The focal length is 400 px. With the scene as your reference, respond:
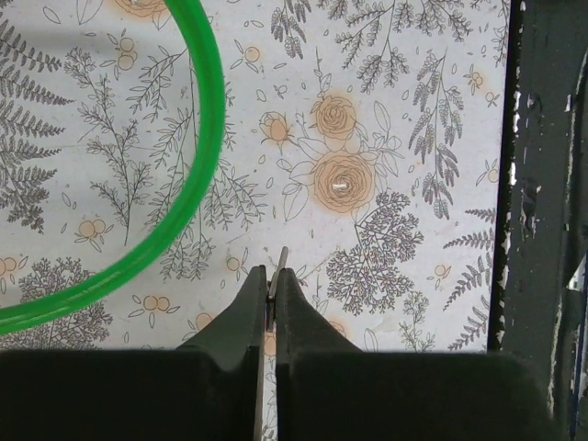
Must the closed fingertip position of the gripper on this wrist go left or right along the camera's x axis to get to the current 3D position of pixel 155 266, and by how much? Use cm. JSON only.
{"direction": "left", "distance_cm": 8.1}

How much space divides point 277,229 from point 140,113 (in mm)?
112

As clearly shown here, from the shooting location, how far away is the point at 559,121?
272mm

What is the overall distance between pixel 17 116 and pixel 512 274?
0.337 m

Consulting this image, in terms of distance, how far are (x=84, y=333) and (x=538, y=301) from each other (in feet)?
1.015

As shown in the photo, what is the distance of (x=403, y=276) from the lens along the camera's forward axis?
26.9cm

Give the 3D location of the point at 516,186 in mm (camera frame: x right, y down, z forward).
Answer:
(151, -23, 273)

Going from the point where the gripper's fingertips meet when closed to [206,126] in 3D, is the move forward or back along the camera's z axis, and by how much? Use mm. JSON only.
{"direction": "forward", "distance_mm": 42}

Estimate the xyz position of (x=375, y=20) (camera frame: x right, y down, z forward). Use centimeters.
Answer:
(5.1, -12.7, 25.3)

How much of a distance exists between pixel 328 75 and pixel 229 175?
8.9 centimetres

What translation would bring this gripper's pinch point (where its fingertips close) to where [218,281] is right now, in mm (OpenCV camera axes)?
(-41, 19, 105)

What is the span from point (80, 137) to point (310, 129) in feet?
0.467

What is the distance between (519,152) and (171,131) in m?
0.230

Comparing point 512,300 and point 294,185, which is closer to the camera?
point 294,185

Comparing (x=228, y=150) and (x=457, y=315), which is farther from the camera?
(x=457, y=315)

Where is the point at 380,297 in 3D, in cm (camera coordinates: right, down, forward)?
(5.8, 5.2, 26.9)

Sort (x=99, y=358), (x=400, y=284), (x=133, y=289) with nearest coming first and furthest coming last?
(x=99, y=358) < (x=133, y=289) < (x=400, y=284)

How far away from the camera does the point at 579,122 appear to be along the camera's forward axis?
274 millimetres

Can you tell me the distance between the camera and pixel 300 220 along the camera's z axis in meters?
0.258

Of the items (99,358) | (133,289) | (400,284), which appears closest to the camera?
(99,358)

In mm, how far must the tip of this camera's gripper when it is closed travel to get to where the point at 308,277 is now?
115

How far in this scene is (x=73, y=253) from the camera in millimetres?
242

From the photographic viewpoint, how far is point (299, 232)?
0.258 meters

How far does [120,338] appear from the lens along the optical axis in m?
0.250

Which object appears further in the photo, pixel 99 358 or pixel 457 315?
pixel 457 315

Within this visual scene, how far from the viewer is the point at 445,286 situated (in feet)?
0.897

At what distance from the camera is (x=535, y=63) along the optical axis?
0.266 m
